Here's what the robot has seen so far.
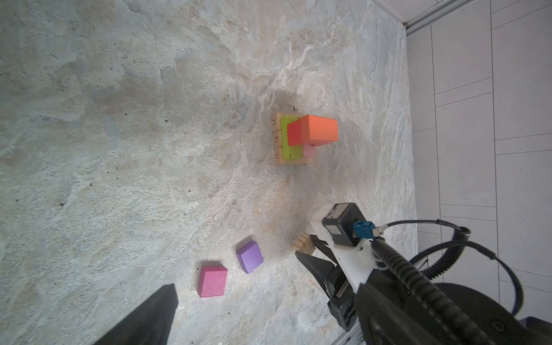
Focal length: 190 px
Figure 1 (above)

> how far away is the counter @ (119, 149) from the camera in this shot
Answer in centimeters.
About 19.7 cm
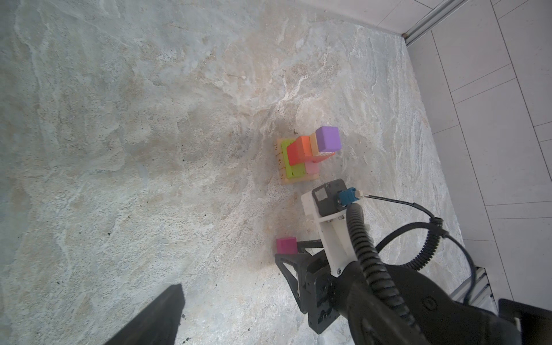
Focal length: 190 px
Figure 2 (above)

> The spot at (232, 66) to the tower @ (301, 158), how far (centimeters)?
About 19.6 cm
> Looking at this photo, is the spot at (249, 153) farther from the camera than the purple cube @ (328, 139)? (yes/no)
Yes
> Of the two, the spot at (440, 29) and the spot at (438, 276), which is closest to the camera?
The spot at (438, 276)
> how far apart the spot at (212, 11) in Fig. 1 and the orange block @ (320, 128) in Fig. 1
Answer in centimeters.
About 20.3 cm
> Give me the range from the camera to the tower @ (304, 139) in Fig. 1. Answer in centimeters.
About 26.8 cm
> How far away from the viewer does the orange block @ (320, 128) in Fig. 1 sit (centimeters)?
About 26.9 cm
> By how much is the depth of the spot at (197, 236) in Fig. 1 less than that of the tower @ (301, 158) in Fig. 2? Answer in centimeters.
5.4 cm
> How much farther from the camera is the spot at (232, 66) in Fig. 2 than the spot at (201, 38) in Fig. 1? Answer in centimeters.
9.0 cm
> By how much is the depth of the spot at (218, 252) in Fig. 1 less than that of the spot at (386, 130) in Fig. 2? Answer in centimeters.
24.3 cm
